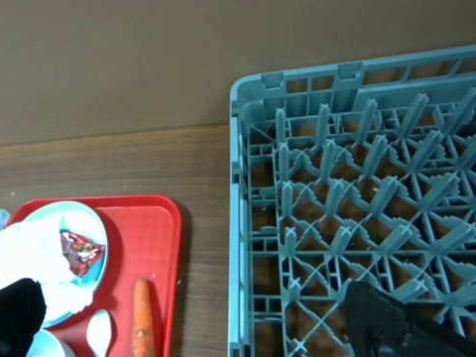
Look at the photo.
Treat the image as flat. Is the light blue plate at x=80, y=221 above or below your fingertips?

The light blue plate at x=80, y=221 appears above the fingertips in the image.

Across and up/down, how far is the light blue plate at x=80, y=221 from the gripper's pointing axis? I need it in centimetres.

Move the gripper 17.2 cm left and 19.6 cm down.

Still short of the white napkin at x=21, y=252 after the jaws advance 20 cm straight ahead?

Yes.

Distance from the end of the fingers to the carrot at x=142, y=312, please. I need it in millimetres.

My estimate: 332 mm.

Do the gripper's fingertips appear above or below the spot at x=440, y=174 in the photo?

In the photo, the gripper's fingertips are below the spot at x=440, y=174.

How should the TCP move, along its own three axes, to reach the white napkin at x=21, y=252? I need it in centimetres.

Using the gripper's own axes, the move from the fingertips to the white napkin at x=21, y=252 is 24.0 cm left, 21.0 cm down and 29.1 cm forward.

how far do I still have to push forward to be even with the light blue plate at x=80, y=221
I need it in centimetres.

Around 35.0 cm forward.

